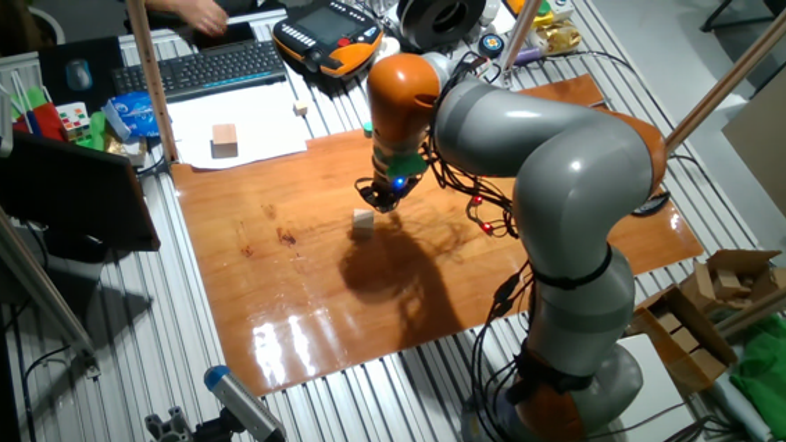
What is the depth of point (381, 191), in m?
1.328
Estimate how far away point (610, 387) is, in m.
0.968
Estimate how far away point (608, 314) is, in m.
0.863
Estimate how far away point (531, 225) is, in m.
0.787
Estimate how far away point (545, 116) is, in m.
0.869
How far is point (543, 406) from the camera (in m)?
0.941
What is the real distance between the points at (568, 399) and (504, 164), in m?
0.356
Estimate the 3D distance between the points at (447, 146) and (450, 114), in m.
0.047
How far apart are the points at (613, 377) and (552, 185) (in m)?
0.389
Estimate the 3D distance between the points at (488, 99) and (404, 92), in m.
0.166
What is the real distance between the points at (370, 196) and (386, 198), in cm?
4.0
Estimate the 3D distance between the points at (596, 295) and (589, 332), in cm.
6.7
